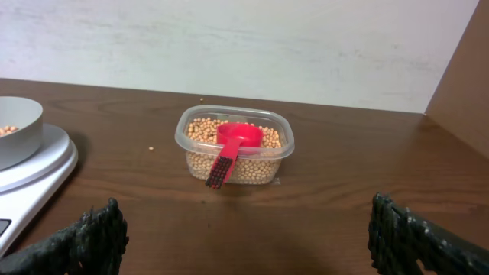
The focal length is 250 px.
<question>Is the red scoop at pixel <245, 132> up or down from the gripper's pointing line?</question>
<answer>down</answer>
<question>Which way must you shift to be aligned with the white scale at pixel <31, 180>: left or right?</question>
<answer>left</answer>
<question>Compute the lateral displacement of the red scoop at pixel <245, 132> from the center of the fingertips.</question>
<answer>right: 0.3 centimetres</answer>
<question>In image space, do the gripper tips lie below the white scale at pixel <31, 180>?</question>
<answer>yes</answer>
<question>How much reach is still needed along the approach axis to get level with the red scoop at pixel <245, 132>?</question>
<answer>25.4 centimetres</answer>
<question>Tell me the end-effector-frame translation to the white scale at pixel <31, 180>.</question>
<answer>left: 24.1 centimetres, down: 9.1 centimetres, forward: 16.0 centimetres</answer>
